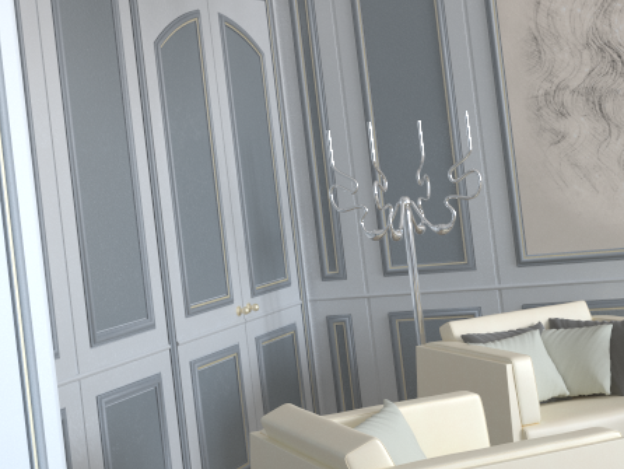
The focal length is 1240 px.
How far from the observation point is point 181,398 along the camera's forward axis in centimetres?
452

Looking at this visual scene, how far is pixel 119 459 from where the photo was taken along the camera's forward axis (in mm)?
4146

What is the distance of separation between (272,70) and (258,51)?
0.15m

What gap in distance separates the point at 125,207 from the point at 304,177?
4.68 ft

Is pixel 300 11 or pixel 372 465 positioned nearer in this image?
pixel 372 465

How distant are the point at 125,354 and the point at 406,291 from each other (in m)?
1.60

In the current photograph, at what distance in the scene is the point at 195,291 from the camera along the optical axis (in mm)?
4701

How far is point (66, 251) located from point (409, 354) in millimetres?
1976

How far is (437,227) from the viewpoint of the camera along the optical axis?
4.80 m

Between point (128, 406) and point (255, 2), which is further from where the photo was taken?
point (255, 2)

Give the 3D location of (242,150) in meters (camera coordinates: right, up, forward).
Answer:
(-0.29, 0.35, 5.16)

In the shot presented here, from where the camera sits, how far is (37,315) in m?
2.13

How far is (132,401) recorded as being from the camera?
13.9 ft

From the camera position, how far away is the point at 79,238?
403cm

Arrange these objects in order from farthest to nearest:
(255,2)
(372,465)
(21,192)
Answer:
(255,2)
(372,465)
(21,192)

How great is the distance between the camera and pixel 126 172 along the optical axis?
432 cm

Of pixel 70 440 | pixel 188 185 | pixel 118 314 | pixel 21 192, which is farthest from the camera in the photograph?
pixel 188 185

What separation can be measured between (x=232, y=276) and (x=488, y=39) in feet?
4.75

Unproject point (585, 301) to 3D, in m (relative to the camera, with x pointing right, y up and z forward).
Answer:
(1.10, -0.27, 5.13)

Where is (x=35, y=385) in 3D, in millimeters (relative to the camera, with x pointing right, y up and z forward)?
(-468, -256, 2093)

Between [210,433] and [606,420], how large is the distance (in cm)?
145

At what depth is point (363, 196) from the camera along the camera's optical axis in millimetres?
5473

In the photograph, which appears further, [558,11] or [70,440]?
[558,11]
